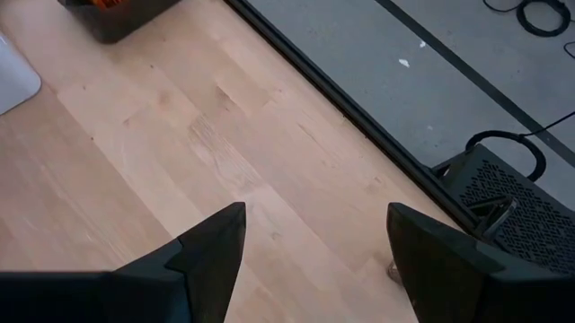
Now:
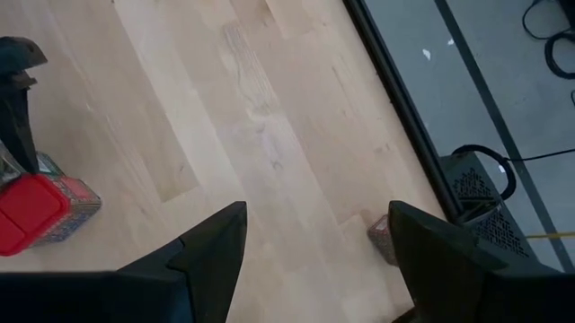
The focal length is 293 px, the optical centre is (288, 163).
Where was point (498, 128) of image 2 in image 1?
[504, 106]
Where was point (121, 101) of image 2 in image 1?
[117, 223]
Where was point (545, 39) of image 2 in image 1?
[514, 9]
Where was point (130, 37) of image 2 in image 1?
[113, 163]
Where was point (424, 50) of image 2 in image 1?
[400, 60]
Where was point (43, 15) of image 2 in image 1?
[38, 171]
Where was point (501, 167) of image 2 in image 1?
[522, 144]
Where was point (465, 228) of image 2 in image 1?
[487, 237]
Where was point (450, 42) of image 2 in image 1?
[422, 44]
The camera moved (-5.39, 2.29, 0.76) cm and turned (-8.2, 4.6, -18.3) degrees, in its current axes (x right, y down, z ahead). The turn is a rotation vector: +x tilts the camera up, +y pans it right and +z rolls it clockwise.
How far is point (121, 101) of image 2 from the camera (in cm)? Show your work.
In image 1: (117, 223)
Lens distortion: small
Corrected for the turn = (117, 223) rotated by (8.2, -4.6, 18.3) degrees = (81, 120)
Shift in x = 81 - 121 = -40 px
Pixels from centre = 81 - 288 = -207 px
Depth = (focal length * move right - pixels from centre * move ahead) / shift = (293 * (-5.39) - (-207) * 0.76) / (-40) = (-1579.27 - (-157.32)) / (-40) = -1421.95 / (-40) = 35.5 cm
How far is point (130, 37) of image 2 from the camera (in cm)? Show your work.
In image 1: (113, 163)
Lens distortion: small
Corrected for the turn = (113, 163) rotated by (8.2, -4.6, 18.3) degrees = (91, 57)
Shift in x = 91 - 130 = -39 px
Pixels from centre = 91 - 288 = -197 px
Depth = (focal length * move right - pixels from centre * move ahead) / shift = (293 * (-5.39) - (-197) * 0.76) / (-39) = (-1579.27 - (-149.72)) / (-39) = -1429.55 / (-39) = 36.7 cm
